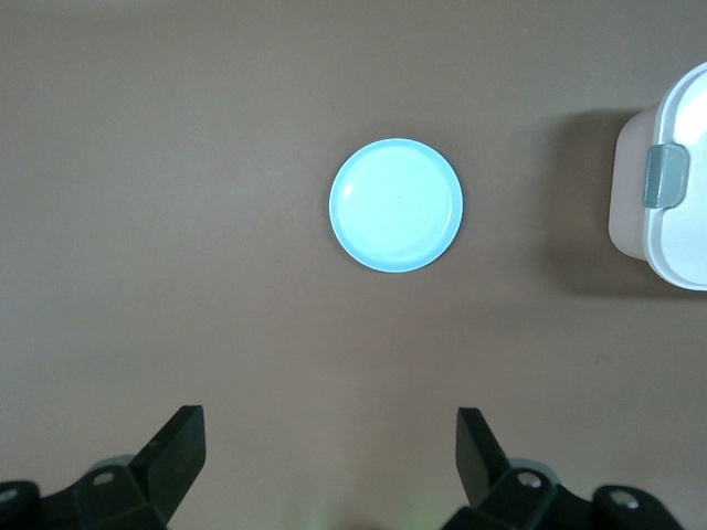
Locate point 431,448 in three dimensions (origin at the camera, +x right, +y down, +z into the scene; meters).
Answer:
(0.116, 0.278, 0.663)

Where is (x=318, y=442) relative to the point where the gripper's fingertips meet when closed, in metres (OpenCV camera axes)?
(-0.050, 0.210, 0.510)

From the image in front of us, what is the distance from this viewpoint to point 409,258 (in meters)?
0.615

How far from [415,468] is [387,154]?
48.2 centimetres

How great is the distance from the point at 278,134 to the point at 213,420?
45.5 centimetres

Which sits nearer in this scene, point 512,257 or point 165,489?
point 165,489

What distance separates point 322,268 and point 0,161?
0.516m

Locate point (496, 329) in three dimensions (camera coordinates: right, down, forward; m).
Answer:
(0.206, 0.088, 0.630)

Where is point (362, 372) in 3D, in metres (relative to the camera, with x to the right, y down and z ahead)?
(0.009, 0.157, 0.653)

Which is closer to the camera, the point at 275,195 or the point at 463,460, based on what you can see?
the point at 463,460

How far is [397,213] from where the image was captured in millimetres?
609

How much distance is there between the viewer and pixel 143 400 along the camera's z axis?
2.246 ft

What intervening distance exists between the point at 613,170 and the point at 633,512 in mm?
606

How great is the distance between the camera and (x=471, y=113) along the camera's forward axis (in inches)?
23.26

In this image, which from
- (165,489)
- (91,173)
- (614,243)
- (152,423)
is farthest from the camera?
(152,423)

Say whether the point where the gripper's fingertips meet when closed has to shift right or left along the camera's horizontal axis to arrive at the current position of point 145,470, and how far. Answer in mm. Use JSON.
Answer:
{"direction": "left", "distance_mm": 46}

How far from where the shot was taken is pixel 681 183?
437 mm

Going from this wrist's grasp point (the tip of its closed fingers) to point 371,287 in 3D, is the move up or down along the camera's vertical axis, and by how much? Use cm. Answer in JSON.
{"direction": "up", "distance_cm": 3.6}

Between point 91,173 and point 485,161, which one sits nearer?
point 485,161

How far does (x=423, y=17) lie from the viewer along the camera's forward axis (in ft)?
1.896

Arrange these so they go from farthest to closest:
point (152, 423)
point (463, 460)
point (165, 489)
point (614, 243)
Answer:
point (152, 423) → point (614, 243) → point (463, 460) → point (165, 489)

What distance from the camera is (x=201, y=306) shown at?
65.6 cm

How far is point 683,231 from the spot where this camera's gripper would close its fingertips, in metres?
0.463

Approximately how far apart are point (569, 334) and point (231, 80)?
611 millimetres

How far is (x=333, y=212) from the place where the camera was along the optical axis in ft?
1.992

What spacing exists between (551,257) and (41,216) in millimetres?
768

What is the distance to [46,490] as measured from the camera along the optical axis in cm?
71.9
